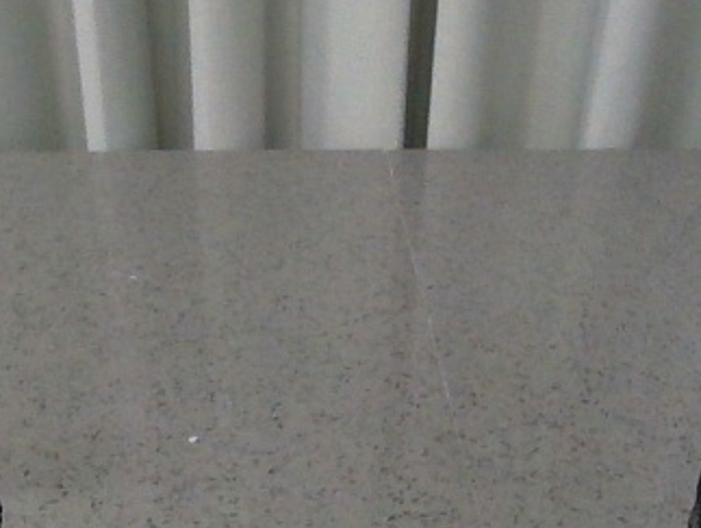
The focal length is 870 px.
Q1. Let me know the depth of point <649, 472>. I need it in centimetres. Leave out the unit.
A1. 35.0

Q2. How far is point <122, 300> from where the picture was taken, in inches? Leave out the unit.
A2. 17.5

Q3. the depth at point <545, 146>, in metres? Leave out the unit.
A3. 0.713

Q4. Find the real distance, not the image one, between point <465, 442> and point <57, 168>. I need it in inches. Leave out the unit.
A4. 15.0

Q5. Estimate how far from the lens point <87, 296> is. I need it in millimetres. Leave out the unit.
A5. 447

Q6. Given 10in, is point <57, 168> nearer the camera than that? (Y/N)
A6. N

